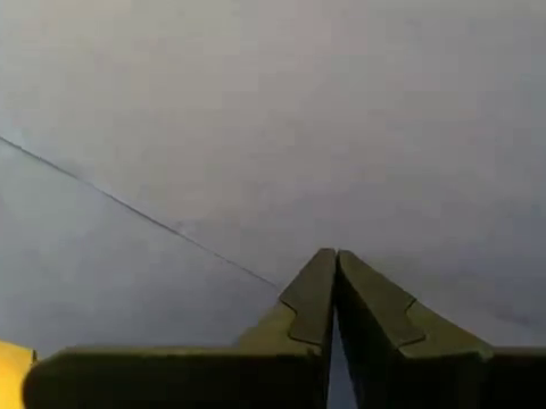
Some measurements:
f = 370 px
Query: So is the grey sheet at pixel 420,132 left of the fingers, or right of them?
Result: right
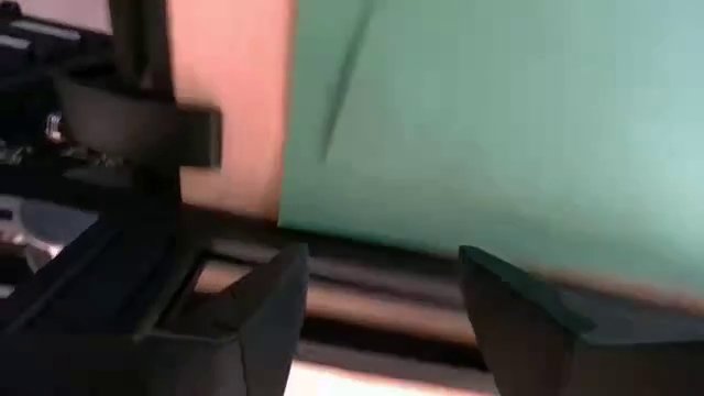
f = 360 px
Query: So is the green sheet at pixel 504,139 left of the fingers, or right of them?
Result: right
